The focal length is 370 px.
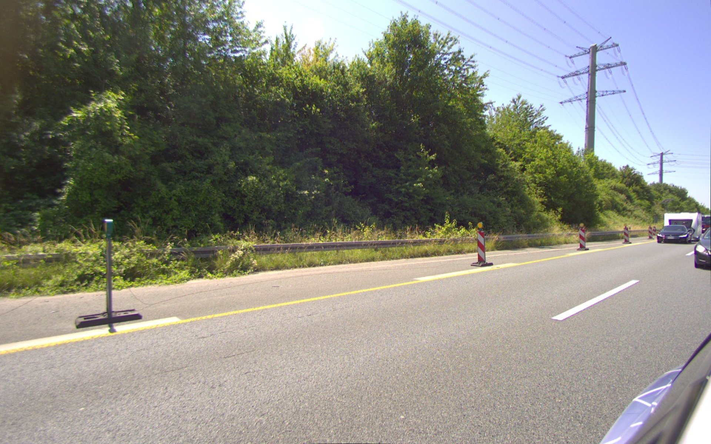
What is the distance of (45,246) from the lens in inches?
394

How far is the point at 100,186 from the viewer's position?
1145 cm

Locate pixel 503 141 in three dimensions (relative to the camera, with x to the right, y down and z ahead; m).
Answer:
(15.51, -7.48, 37.46)

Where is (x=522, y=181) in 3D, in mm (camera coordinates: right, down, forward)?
(13977, -2850, 29924)

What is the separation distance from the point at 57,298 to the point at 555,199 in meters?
35.0

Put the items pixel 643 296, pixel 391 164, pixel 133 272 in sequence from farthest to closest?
pixel 391 164, pixel 133 272, pixel 643 296

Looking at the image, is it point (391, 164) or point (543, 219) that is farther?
point (543, 219)

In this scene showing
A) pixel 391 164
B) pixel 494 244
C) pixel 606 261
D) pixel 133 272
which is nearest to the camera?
pixel 133 272

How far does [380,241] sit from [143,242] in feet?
28.4

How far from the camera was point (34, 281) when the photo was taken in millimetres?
7832

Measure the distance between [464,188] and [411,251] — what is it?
1443 centimetres

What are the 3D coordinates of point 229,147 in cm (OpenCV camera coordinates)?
(-532, -296, 1617)

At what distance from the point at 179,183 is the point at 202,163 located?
1.22 metres

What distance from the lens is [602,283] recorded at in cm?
888

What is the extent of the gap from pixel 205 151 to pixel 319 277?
8170 millimetres

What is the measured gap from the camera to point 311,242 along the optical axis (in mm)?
14609

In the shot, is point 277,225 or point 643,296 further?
point 277,225

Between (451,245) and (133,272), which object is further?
(451,245)

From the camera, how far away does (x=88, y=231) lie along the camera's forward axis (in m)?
10.8

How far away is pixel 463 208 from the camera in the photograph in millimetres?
23796

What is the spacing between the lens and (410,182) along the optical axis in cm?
2231

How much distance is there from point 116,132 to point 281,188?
6.43 metres

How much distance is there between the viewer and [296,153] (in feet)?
64.7
